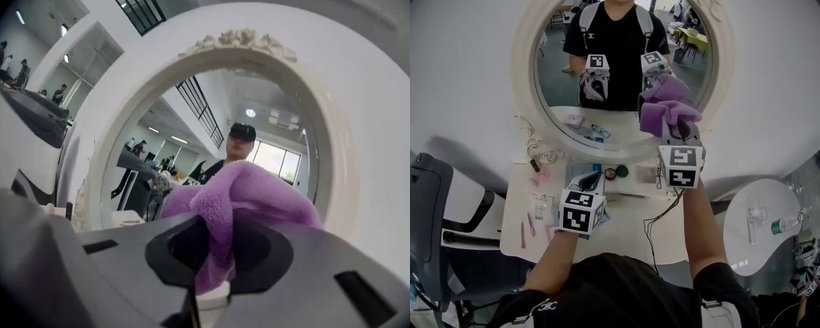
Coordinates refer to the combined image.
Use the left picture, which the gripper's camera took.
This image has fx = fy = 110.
Input: Give the depth of pixel <229, 253> relative to the camera. Report lengths in cm. Roughly is fine.
Output: 9 centimeters
Input: Distance between pixel <264, 74> and pixel <238, 153> please
Report lengths in cm. Roughly is fine.
Output: 48 centimeters
Input: Could you work out the distance between pixel <302, 120> and pixel <243, 52> in cm? Roughly is fine.
Output: 21 centimeters
Input: What depth would a depth sensor at the camera report for pixel <264, 74> in cm? Roughly is fine.
Output: 19 centimeters
Input: Where along the depth axis is pixel <302, 120>, counting from the camera in cm? Roughly is fine.
Output: 15 centimeters
